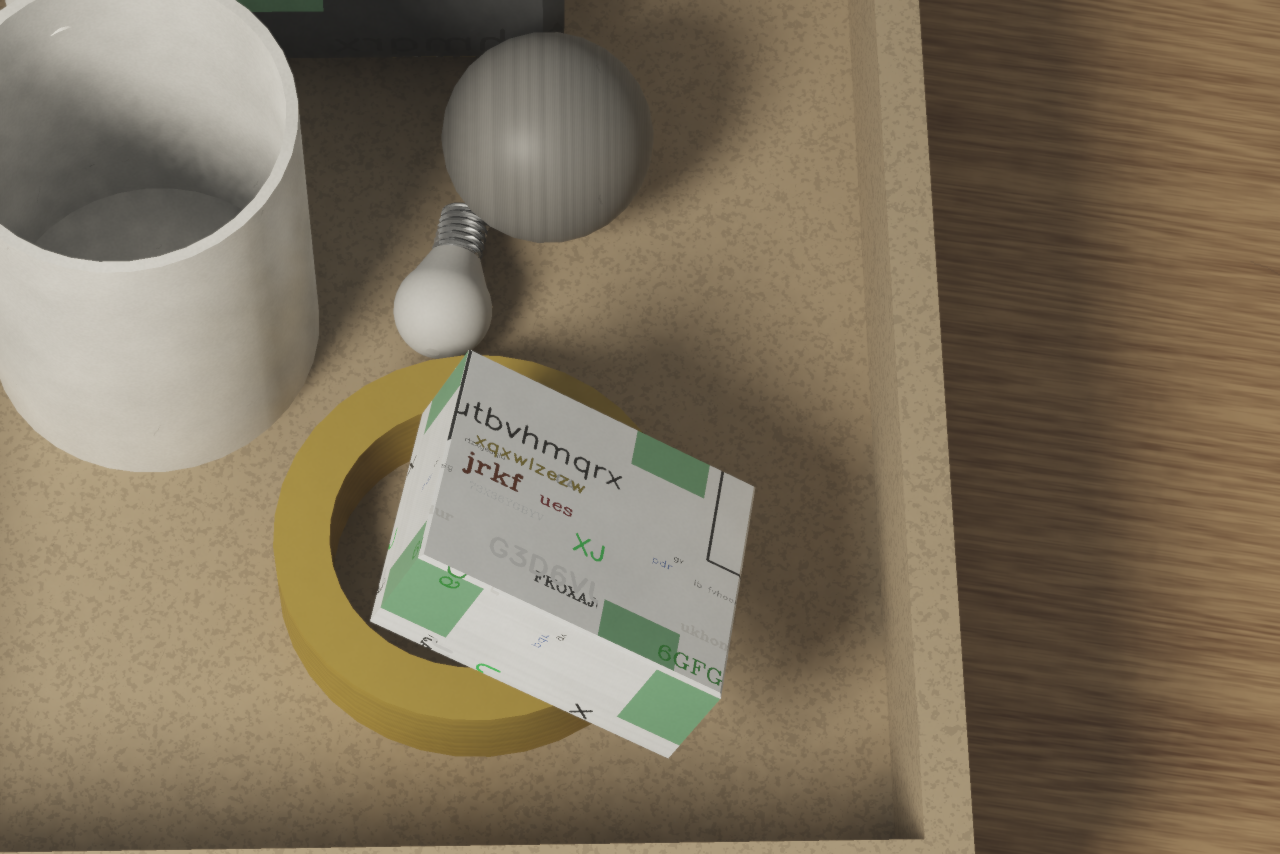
<question>What's the z-distance of the bulb at (447, 290) from the camera?</question>
<answer>Roughly 1.084 metres.</answer>
<question>How far away does the box at (567, 555) sit from the point where this was shot?</question>
<answer>Its depth is about 0.990 metres.</answer>
<question>How far away from the viewer does the spot at (436, 499) sit?</question>
<answer>The depth is 0.980 metres.</answer>
<question>Give the depth of the ball at (547, 137) relative to the camera.</question>
<answer>1.066 metres.</answer>
